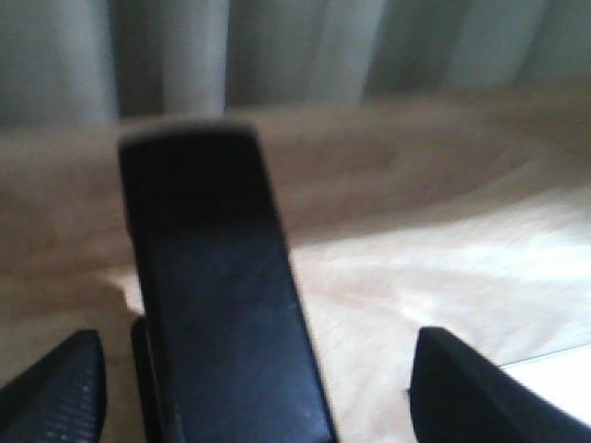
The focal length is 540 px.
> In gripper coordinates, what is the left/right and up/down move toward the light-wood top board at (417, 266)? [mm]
right 69, then down 29
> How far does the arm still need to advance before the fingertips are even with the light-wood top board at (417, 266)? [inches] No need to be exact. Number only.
4
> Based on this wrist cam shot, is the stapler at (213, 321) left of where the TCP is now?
yes
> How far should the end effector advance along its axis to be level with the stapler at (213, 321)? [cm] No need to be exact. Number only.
1
